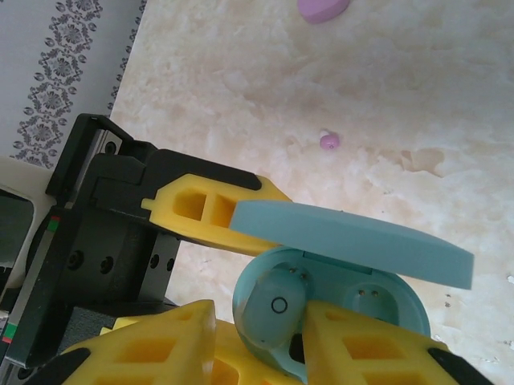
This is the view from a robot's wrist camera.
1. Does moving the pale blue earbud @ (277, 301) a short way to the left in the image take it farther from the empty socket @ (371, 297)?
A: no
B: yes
B
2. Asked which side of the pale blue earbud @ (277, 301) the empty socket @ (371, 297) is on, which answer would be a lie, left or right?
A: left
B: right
A
